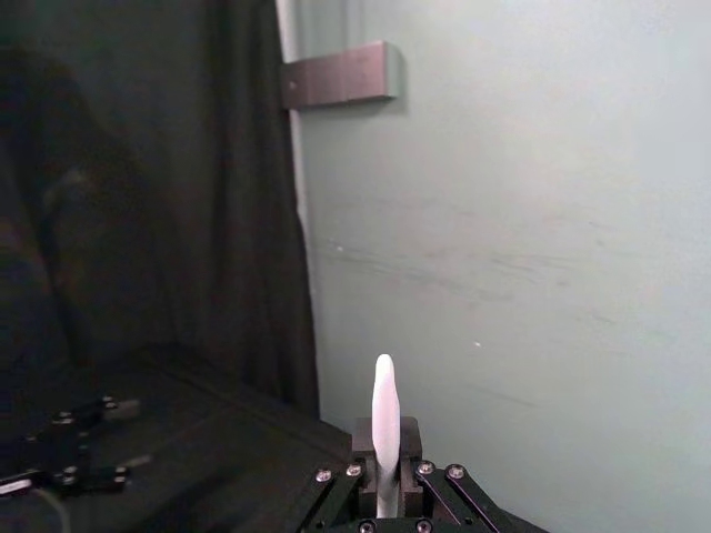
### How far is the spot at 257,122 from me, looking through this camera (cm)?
89.7 centimeters

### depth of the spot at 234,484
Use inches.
21.0 inches

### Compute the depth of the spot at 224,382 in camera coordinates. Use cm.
76.8 centimeters

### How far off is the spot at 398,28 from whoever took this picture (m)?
0.742 meters

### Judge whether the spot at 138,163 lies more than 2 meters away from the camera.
no

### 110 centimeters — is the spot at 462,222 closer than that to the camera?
yes

